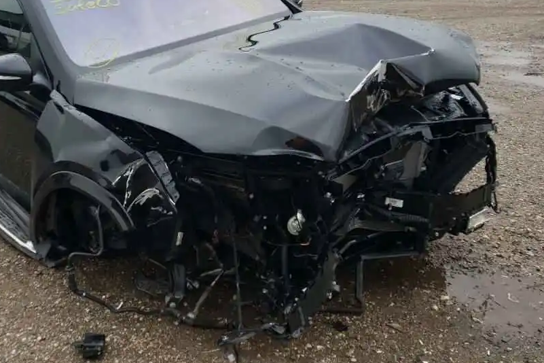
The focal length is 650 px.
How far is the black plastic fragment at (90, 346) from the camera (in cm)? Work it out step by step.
Edge pixels: (74, 346), (106, 346)
Actual size: about 14.8 cm
Size in the image = 106 - 74 = 32 px
Depth = focal length * actual size / size in the image = 650 * 14.8 / 32 = 300.6 cm
